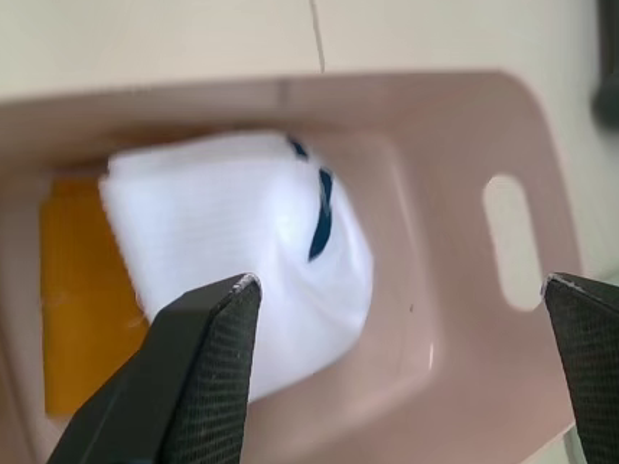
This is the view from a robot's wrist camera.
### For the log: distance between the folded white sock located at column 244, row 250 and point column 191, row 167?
3.5cm

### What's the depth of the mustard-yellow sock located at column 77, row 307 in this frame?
20.4cm

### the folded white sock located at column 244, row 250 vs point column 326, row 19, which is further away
point column 326, row 19

